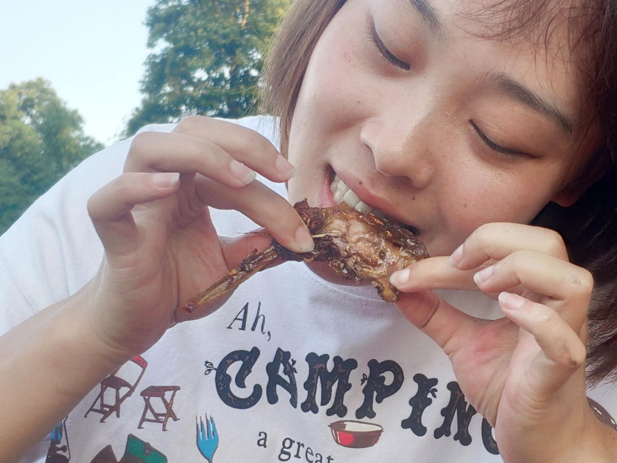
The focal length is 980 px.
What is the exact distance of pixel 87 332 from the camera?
116 cm

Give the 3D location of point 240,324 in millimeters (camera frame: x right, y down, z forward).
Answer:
(-119, 164, 1725)

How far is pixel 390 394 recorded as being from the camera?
5.52ft

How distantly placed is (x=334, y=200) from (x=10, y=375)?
50cm

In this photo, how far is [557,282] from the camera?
38.8 inches

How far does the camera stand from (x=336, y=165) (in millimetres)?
1381

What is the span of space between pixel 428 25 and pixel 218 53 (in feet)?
63.7

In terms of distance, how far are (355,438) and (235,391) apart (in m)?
0.22

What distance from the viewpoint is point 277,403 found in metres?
1.65

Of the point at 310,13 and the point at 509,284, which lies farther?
the point at 310,13

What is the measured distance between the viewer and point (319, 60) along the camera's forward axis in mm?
1403

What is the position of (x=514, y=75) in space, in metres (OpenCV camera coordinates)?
(0.27, -0.20, 1.29)

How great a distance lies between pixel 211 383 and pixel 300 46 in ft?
2.01

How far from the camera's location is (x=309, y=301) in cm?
174

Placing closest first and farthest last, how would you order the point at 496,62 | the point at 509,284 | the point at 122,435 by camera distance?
1. the point at 509,284
2. the point at 496,62
3. the point at 122,435

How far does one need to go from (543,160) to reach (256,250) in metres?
0.43

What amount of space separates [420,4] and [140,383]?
0.78 m

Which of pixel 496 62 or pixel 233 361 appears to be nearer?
pixel 496 62

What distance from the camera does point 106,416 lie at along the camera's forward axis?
1.62 metres

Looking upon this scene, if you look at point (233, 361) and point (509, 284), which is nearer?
point (509, 284)

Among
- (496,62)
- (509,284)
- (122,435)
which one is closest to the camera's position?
(509,284)

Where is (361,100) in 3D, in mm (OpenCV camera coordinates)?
(72, -174, 1321)

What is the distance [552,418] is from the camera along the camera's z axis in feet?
3.53
